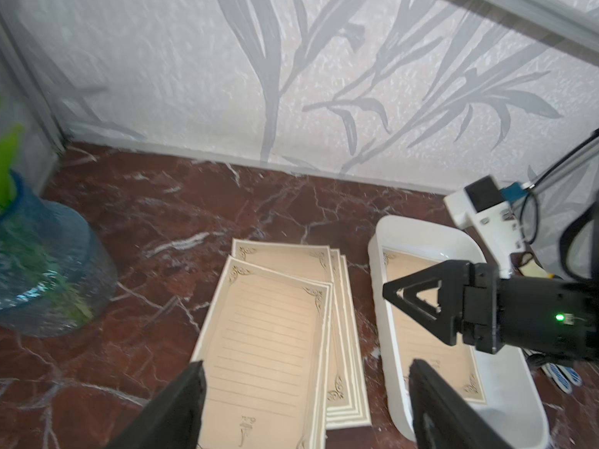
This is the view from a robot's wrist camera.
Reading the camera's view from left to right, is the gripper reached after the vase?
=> Yes.
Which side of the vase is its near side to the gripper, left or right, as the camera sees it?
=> Right.
